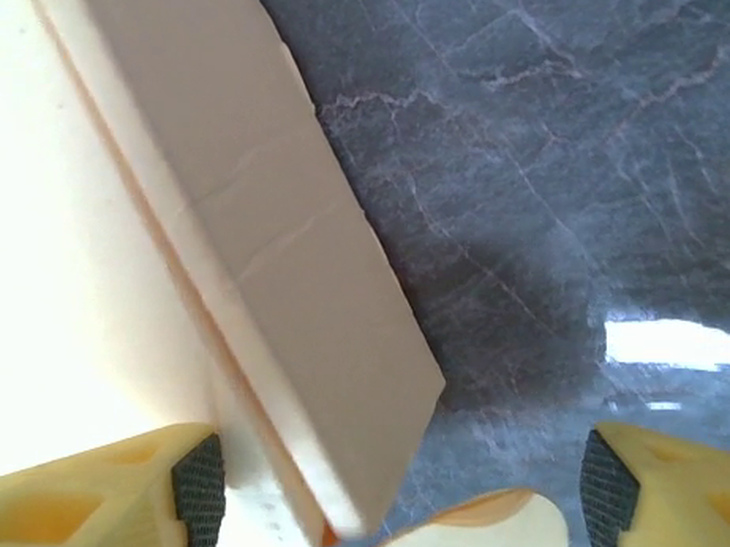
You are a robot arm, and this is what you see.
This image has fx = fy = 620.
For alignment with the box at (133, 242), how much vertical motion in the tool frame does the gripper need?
up by 3.2 cm

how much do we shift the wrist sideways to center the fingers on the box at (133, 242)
left by 3.7 cm

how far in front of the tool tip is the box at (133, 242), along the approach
approximately 0.7 cm

